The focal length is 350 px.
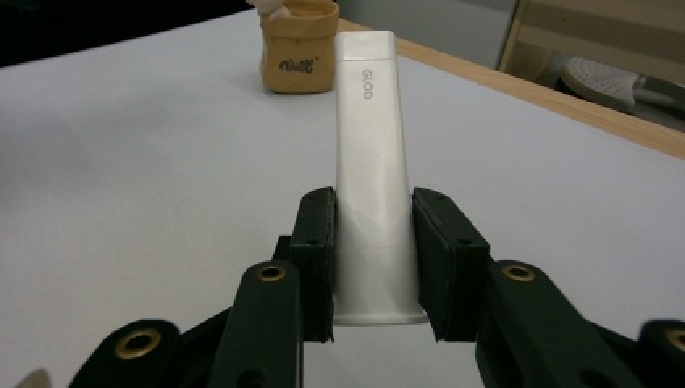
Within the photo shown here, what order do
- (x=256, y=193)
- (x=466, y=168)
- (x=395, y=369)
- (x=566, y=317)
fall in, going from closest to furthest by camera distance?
(x=566, y=317) < (x=395, y=369) < (x=256, y=193) < (x=466, y=168)

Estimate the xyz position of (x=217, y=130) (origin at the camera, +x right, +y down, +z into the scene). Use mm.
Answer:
(-113, -57, 317)

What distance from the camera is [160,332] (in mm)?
53

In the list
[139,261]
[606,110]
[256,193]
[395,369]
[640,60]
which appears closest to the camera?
[395,369]

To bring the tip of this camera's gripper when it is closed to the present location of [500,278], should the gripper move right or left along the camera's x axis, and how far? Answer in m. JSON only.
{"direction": "right", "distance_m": 0.018}

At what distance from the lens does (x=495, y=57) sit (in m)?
1.359

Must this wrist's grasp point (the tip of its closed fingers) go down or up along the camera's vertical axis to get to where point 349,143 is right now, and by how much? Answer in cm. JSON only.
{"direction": "up", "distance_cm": 1.9}

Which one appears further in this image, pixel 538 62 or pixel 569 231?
pixel 538 62

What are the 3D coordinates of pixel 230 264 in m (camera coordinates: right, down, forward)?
(-0.067, 0.042, 0.210)

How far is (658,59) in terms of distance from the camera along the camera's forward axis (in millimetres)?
1048

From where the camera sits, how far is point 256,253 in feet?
0.711

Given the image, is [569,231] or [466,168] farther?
[466,168]

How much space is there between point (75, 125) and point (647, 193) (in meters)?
0.482

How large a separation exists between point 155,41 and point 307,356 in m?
0.484

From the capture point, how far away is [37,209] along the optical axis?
24.3 centimetres

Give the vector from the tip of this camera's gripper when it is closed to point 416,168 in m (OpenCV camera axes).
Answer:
(0.050, -0.026, 0.166)

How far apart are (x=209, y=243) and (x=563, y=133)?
1.025 feet

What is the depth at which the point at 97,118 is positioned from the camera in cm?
33.1

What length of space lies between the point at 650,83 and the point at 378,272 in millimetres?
2046

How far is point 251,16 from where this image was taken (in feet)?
1.829

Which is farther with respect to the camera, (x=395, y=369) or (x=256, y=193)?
(x=256, y=193)

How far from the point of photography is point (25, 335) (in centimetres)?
17.7

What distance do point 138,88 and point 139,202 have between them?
0.193 m

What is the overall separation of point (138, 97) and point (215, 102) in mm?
84

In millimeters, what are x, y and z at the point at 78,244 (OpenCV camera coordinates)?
(-166, 32, 220)

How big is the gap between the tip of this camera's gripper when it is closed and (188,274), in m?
0.141

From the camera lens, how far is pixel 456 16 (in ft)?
4.557
